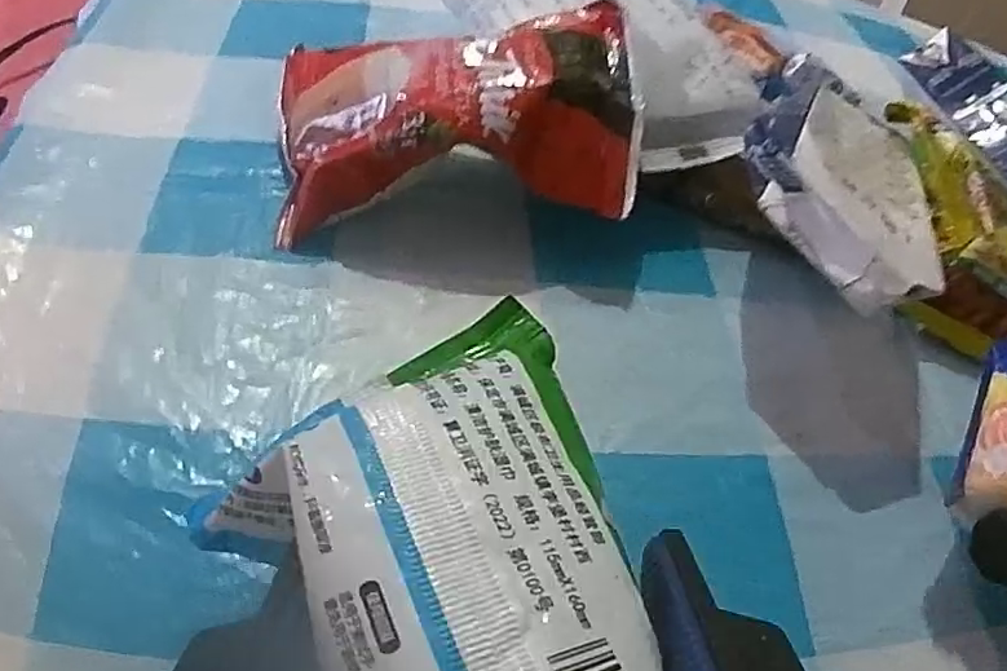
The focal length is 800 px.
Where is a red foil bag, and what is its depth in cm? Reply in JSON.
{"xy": [538, 96], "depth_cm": 21.0}
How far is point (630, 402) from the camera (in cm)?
20.0
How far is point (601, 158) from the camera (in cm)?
21.6
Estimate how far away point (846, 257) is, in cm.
18.3
